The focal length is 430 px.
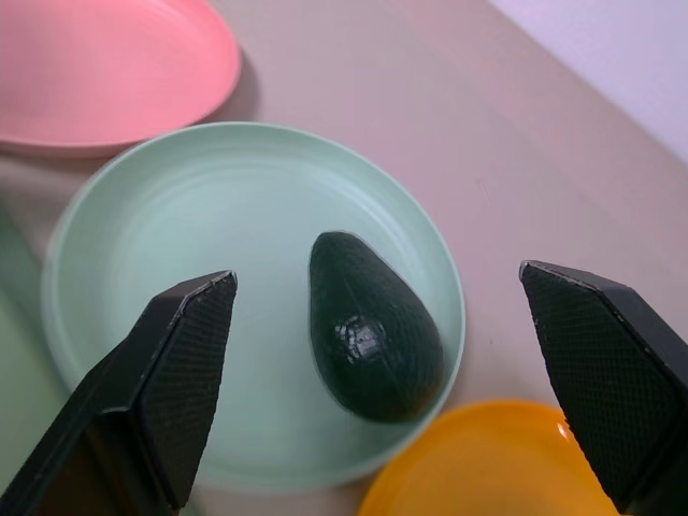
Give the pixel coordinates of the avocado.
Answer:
(374,327)

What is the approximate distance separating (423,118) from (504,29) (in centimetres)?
29.1

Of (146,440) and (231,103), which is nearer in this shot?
(146,440)

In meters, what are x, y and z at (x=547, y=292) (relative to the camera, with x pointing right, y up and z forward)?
(0.045, -0.008, 0.090)

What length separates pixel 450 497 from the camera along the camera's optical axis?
179mm

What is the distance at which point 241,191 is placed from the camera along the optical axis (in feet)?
0.79

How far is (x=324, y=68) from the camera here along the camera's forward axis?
344mm

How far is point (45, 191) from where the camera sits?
20.4cm

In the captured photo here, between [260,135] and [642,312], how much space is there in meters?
0.22

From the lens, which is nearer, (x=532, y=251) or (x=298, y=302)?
(x=298, y=302)

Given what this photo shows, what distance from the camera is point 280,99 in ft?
1.00

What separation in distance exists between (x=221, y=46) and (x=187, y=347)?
11.05 inches

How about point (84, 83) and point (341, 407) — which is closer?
point (341, 407)

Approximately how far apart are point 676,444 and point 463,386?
0.526ft

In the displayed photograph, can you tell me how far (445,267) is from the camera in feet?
0.79

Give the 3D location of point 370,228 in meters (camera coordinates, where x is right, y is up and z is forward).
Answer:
(0.019, 0.017, 0.255)

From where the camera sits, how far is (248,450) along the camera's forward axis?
0.16 metres

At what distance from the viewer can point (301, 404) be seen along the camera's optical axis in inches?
7.14
